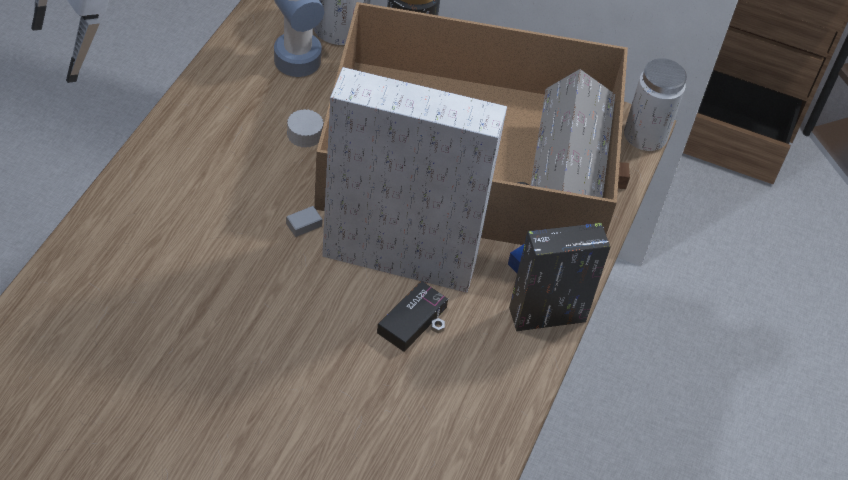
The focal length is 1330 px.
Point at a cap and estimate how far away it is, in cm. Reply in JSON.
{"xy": [304, 128], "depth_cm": 190.2}
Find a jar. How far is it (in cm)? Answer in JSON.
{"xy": [655, 104], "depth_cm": 188.8}
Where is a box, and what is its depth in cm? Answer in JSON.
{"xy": [412, 316], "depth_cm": 171.9}
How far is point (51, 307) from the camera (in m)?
1.71
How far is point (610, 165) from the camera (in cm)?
185.1
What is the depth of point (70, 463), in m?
1.57
